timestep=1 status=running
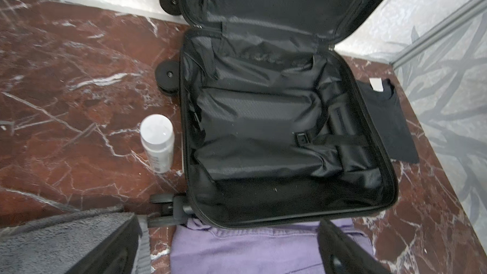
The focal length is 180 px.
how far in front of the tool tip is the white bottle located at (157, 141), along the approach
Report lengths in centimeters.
11.7cm
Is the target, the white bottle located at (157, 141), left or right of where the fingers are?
left
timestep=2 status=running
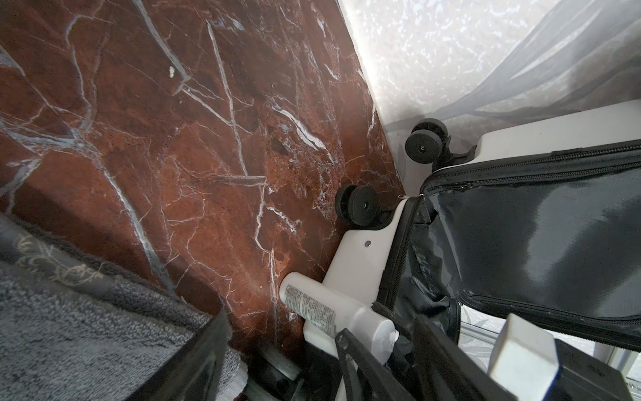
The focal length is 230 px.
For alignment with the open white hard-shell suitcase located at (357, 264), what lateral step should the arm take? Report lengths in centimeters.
5.4cm to the right
